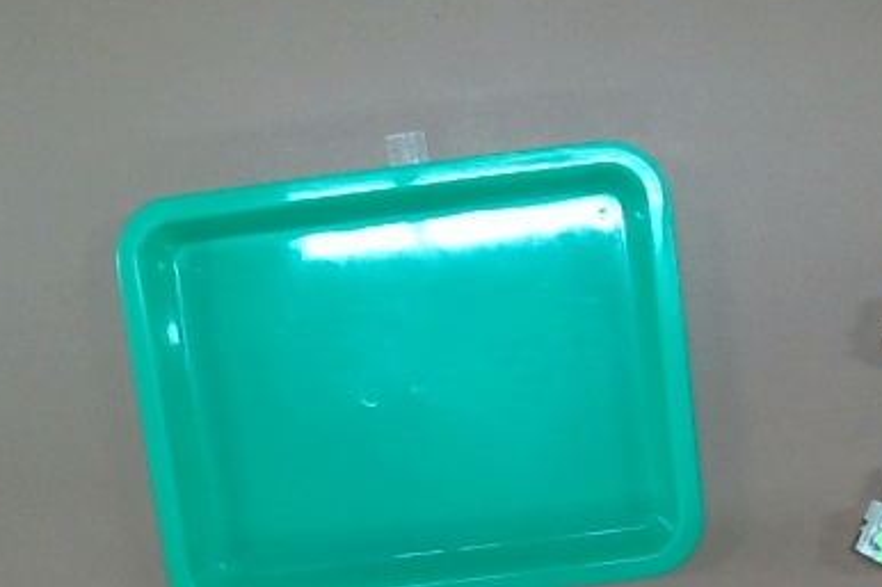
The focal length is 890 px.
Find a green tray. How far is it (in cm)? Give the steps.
Location: (410, 407)
Edges: (142, 418), (686, 350)
Size in pixels = sqrt((686 - 142)^2 + (418 - 350)^2) = 548 px
True size ≈ 33.0 cm
Distance = focal length * true size / size in pixels = 890 * 33.0 / 548 = 53.6 cm
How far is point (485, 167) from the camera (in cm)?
52.0
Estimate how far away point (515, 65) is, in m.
0.544
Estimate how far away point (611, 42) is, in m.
0.542
